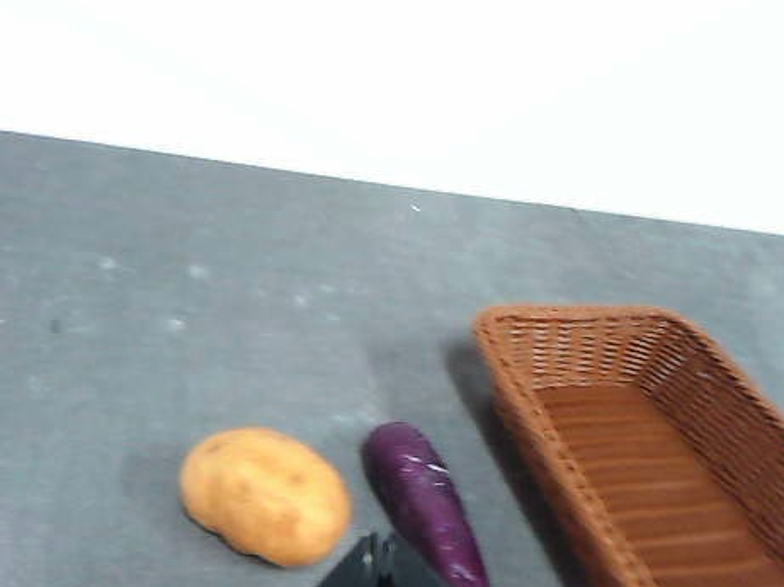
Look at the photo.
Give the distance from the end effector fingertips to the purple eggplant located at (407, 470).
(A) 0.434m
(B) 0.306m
B
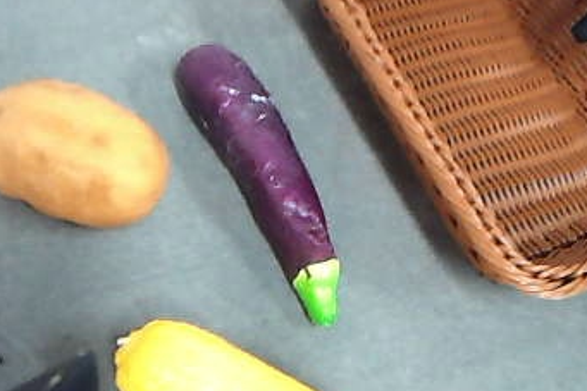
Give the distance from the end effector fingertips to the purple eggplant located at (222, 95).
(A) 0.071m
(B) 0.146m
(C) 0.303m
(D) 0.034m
C
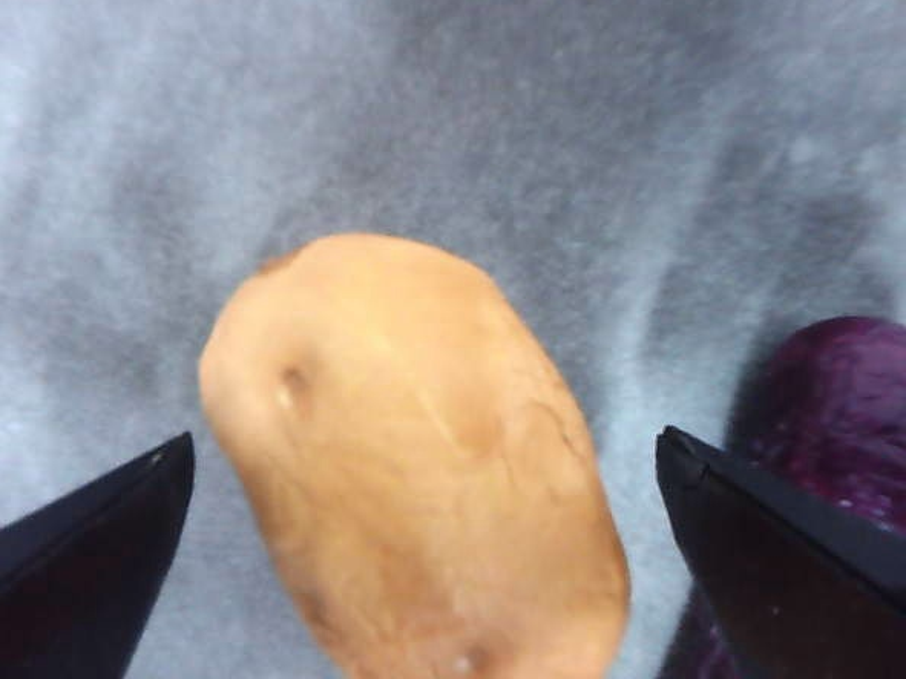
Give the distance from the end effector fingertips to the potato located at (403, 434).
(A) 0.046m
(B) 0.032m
B
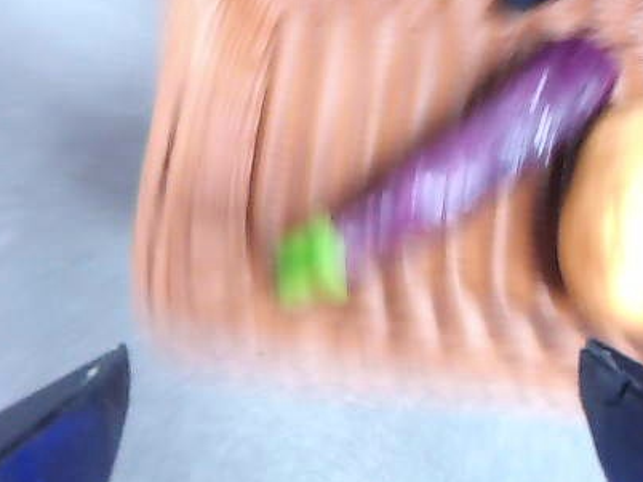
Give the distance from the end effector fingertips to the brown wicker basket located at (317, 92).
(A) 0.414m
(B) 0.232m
B
